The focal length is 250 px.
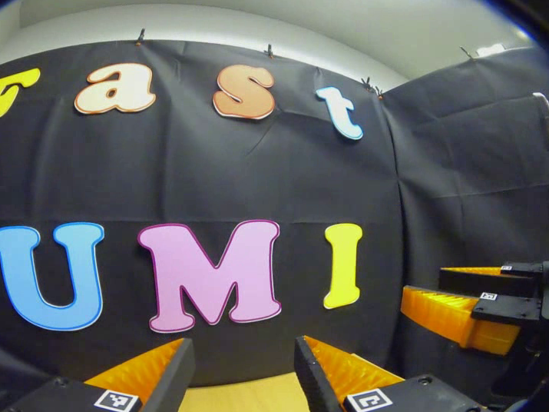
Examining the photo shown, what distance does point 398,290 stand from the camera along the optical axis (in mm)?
844

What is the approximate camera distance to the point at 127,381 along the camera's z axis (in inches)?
2.50

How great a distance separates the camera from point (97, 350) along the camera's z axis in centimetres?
37.9

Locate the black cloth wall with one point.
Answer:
[183, 169]

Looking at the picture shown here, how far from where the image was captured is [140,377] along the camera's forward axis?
6.9cm

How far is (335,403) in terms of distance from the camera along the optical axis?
5.8 cm
